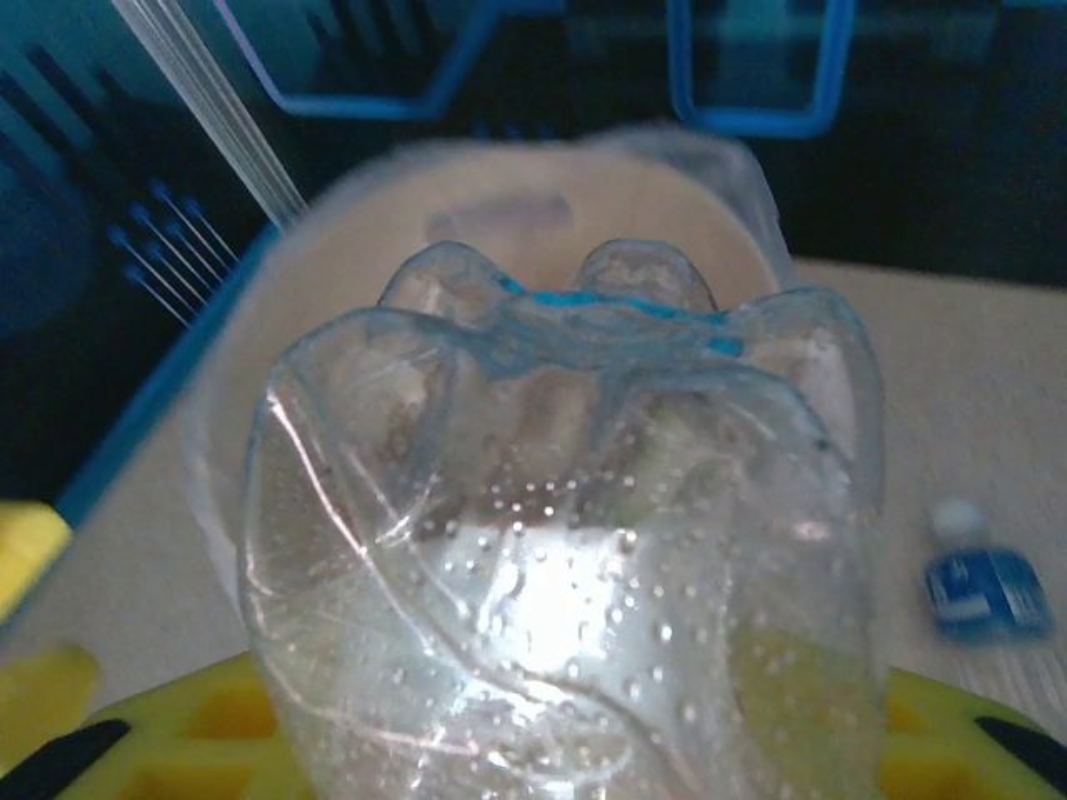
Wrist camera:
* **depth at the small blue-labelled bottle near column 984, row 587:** 15.7 in
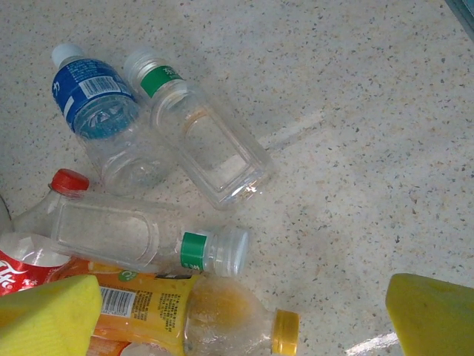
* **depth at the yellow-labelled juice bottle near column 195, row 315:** 8.2 in
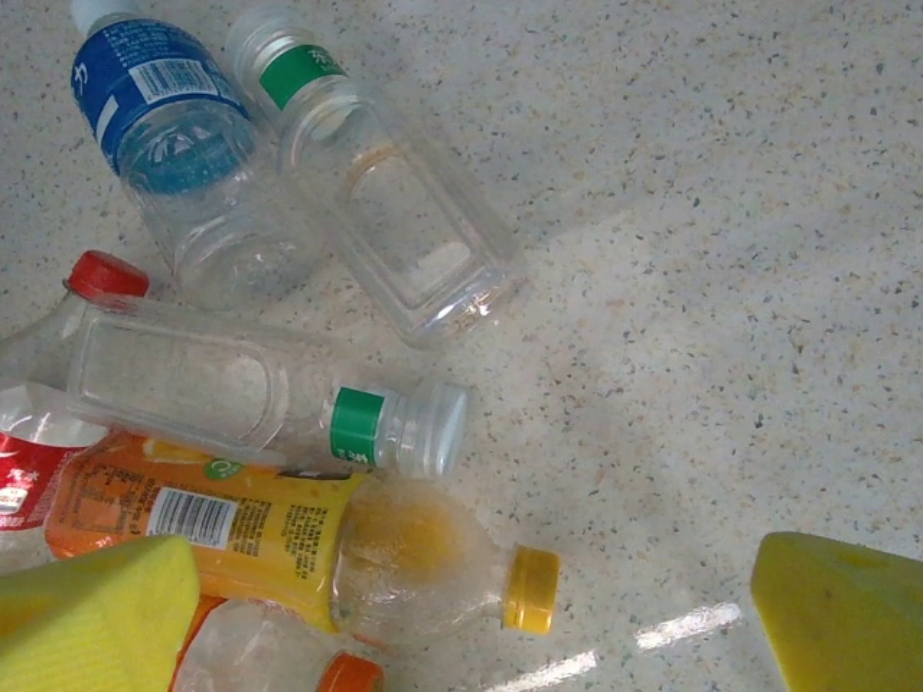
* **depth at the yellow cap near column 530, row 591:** 8.2 in
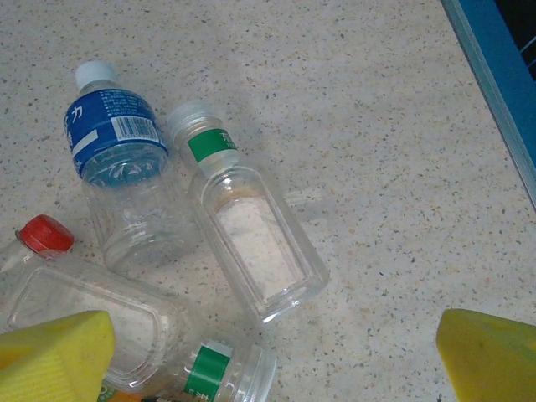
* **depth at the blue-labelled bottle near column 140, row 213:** 8.0 in
